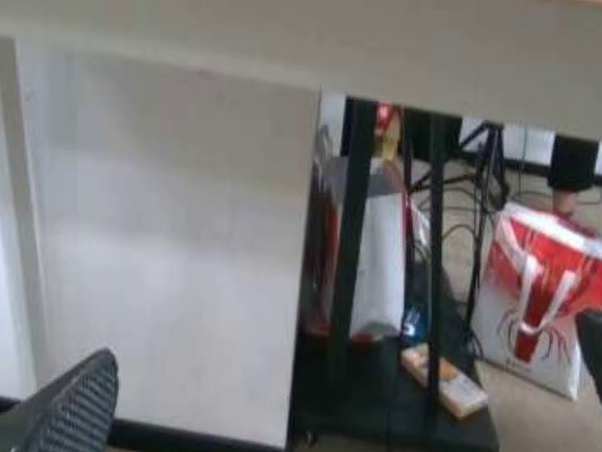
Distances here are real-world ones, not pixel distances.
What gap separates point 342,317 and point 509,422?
47.6 cm

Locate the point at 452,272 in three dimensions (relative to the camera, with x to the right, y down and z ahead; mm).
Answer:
(492, 118, 1792)

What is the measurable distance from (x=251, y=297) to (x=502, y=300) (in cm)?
72.1

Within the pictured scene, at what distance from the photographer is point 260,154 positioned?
2.757 feet

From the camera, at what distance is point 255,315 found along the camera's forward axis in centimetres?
91.4

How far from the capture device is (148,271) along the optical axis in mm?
903

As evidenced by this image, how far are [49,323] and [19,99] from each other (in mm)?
313

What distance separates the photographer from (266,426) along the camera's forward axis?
975mm

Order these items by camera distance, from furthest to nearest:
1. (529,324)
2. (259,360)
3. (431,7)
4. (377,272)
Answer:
(529,324) > (377,272) > (259,360) > (431,7)

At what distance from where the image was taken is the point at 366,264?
1102 millimetres

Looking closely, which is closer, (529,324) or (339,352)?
(339,352)

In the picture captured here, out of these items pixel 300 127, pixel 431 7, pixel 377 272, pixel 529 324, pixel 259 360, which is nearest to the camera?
pixel 431 7

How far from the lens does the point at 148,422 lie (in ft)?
3.240

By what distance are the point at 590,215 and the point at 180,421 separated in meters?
2.153

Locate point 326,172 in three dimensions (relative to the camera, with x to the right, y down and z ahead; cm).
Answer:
(5.6, -7.8, 117.4)

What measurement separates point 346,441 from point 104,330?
49.6 centimetres

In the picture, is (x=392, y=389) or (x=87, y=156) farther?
(x=392, y=389)

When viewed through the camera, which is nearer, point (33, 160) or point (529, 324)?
point (33, 160)

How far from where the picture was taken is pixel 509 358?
1.359 meters

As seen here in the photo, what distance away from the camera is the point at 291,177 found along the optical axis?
847 millimetres

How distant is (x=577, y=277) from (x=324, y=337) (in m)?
0.584

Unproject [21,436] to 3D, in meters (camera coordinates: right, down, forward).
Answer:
(-0.043, 0.024, 0.083)

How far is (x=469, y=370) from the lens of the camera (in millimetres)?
1209
